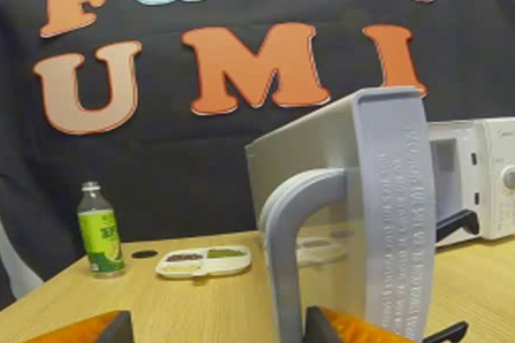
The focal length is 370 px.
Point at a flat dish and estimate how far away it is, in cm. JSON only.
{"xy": [204, 261], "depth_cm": 63.7}
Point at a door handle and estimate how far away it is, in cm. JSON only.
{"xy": [290, 269], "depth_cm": 14.3}
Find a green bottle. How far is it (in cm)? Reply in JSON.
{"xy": [99, 230], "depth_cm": 58.8}
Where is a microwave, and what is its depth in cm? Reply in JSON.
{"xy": [478, 177], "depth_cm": 45.6}
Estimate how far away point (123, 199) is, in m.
0.966
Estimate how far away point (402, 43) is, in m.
0.835
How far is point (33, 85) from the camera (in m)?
0.992
